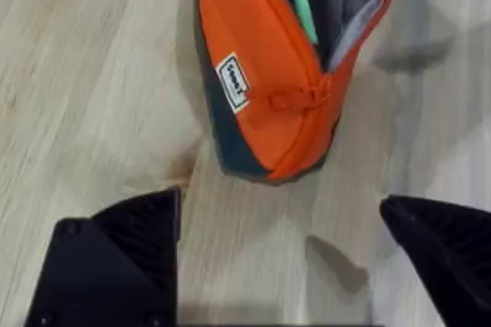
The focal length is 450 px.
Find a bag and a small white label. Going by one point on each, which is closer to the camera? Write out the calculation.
Bag: at (287, 25), depth ≈ 26.0 cm
Small white label: at (229, 68), depth ≈ 30.4 cm
Comparison: 26.0 < 30.4
Closer to the camera: bag
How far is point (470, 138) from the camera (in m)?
0.348
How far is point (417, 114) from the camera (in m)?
0.352
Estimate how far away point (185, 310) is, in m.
0.297
